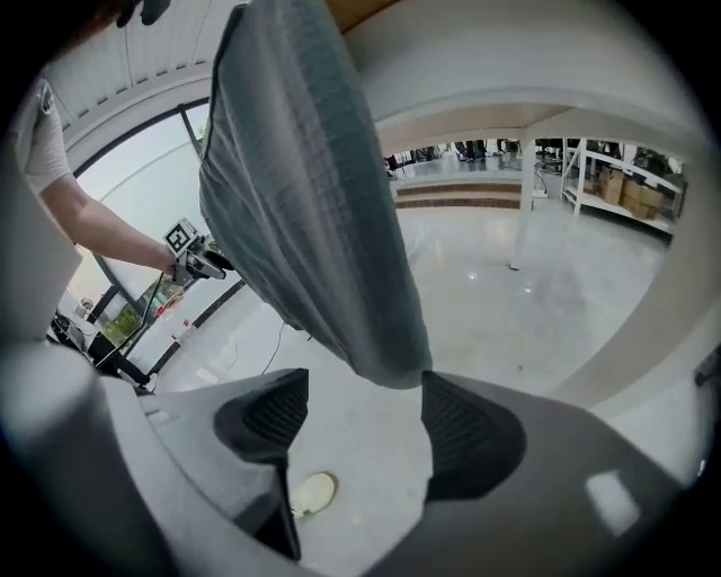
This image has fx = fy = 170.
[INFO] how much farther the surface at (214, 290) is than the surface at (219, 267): 131.8 centimeters
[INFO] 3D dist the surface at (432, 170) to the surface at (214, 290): 397.1 centimeters
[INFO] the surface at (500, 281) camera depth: 78.7 centimeters
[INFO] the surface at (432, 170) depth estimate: 269.7 centimeters
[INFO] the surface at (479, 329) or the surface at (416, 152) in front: The surface at (479, 329)
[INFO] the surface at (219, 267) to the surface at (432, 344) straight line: 80.0 centimeters
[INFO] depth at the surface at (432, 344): 68.6 centimeters
